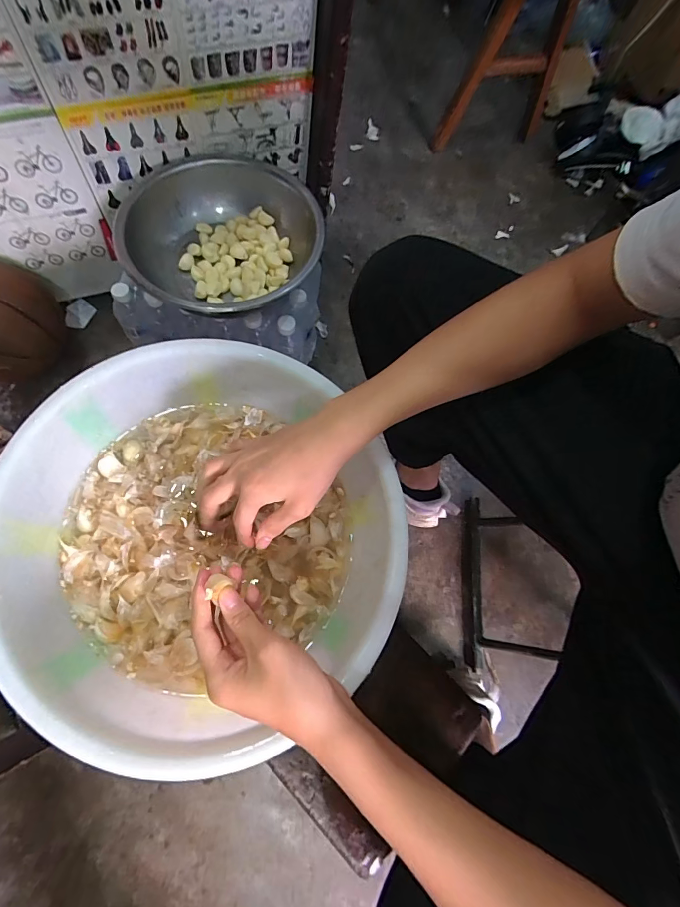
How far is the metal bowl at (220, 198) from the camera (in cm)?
71.1
